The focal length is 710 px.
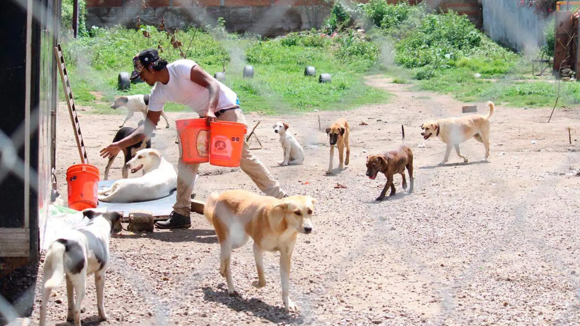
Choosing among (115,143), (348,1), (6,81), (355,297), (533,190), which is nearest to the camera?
(6,81)

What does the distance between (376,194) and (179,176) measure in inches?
85.5

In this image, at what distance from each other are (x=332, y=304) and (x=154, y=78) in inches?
85.6

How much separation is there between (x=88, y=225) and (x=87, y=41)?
47.6 feet

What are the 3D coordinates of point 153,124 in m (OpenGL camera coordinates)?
(-0.97, 0.28, -5.07)

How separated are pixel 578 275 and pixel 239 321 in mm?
1871

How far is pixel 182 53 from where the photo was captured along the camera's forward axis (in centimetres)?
970

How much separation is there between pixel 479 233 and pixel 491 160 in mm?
3224

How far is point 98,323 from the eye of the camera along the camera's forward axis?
10.9 ft

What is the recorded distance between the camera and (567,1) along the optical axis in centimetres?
1434

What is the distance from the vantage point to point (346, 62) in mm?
16734

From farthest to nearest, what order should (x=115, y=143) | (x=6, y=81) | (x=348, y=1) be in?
(x=348, y=1) → (x=115, y=143) → (x=6, y=81)

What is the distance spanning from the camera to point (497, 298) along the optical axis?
3584mm

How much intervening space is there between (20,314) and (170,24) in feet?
52.6

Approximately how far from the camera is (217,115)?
16.7 ft

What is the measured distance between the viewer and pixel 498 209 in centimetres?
548

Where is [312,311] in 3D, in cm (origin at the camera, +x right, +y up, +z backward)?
(11, -74, -354)

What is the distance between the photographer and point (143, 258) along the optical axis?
4227mm

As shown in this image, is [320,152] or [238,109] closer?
[238,109]

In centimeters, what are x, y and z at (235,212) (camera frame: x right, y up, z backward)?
(-29, -26, -380)

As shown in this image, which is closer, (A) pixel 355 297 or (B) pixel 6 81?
(B) pixel 6 81

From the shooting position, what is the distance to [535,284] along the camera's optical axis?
377cm

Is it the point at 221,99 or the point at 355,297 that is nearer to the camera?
the point at 355,297
